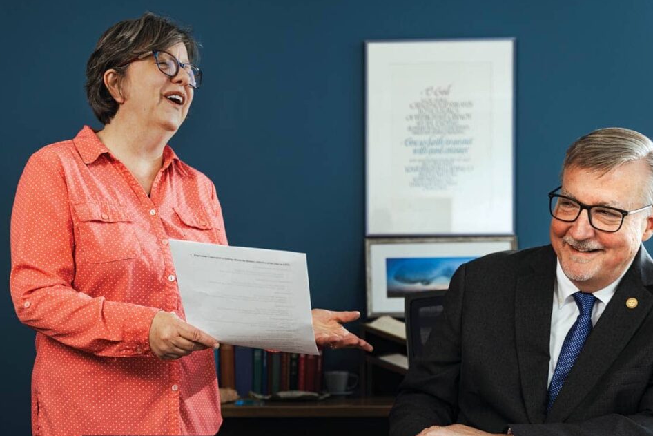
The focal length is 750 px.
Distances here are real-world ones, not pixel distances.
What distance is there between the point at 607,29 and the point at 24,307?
3.05m

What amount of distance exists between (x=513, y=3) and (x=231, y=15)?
4.57ft

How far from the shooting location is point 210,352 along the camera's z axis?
2.20 meters

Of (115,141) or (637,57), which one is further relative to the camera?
(637,57)

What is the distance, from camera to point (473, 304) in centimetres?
196

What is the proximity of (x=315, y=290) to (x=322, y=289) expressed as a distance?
37mm

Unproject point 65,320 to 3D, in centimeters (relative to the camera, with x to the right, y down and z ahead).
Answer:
(-63, 25, 184)

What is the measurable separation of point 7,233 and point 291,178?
1422 mm

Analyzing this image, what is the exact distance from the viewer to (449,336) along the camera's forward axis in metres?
1.97

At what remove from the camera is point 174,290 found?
2065mm

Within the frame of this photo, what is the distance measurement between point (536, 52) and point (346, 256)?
1382 mm

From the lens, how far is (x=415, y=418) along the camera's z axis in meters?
1.88

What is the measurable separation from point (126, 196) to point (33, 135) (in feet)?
6.29

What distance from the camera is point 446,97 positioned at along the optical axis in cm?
372

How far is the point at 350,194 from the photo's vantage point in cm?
376

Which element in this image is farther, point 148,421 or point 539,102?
point 539,102

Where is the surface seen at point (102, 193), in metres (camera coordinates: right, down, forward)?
(-0.59, -0.06, 2.00)

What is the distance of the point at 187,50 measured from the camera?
2277mm

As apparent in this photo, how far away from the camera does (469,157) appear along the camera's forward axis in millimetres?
3741

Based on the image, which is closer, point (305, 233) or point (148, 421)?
point (148, 421)

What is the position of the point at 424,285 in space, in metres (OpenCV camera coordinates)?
(0.48, 0.33, 3.67)
